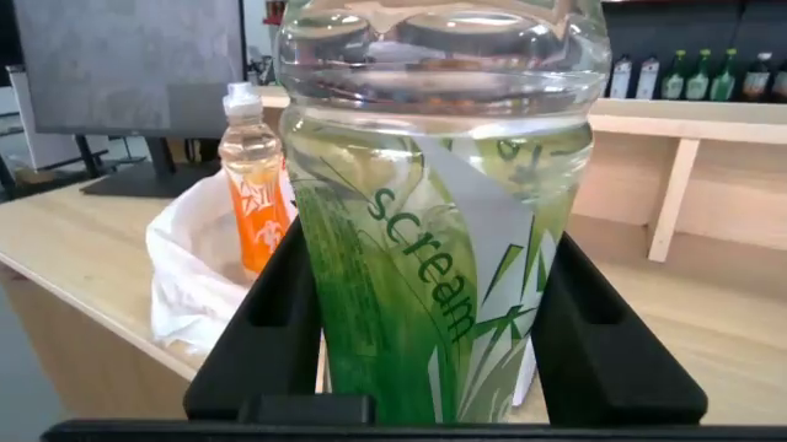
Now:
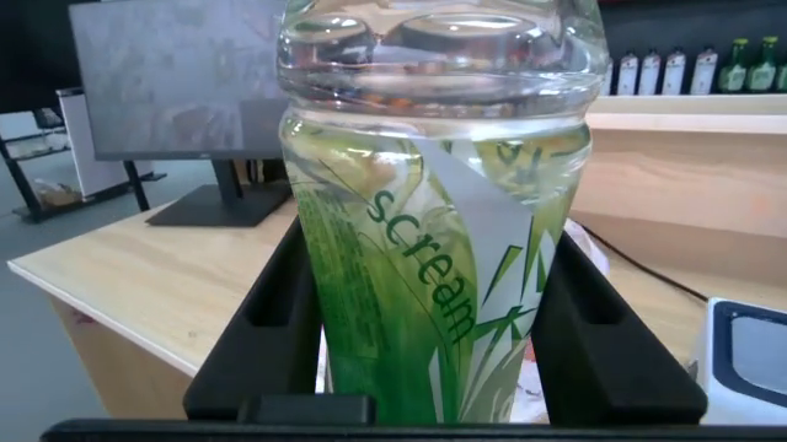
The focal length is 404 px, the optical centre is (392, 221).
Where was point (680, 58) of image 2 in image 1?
[626, 65]
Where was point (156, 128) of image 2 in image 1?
[92, 106]
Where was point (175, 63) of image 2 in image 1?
[109, 47]
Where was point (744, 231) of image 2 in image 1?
[584, 214]
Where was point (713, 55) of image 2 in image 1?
[655, 64]
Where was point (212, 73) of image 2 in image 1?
[142, 58]
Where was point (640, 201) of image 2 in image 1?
hidden
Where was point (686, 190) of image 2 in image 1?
hidden
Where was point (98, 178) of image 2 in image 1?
[50, 152]
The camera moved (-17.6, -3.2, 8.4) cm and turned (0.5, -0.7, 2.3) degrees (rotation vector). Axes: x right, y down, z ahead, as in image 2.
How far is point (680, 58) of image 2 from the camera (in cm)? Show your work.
In image 1: (626, 65)
Lens distortion: small
With the camera's turn undone = (626, 65) rotated by (-0.5, 0.7, -2.3) degrees = (625, 59)
Disparity in x = 625 - 680 = -55 px
Pixels from centre = 625 - 392 = 233 px
Depth = (focal length * move right - pixels from centre * move ahead) / disparity = (404 * (-17.6) - 233 * 8.4) / (-55) = (-7110.4 - 1957.2) / (-55) = -9067.6 / (-55) = 164.9 cm
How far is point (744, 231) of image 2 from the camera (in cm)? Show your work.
In image 1: (584, 214)
Lens distortion: small
With the camera's turn undone = (584, 214) rotated by (-0.5, 0.7, -2.3) degrees = (590, 210)
Disparity in x = 590 - 744 = -154 px
Pixels from centre = 590 - 392 = 198 px
Depth = (focal length * move right - pixels from centre * move ahead) / disparity = (404 * (-17.6) - 198 * 8.4) / (-154) = (-7110.4 - 1663.2) / (-154) = -8773.6 / (-154) = 57.0 cm
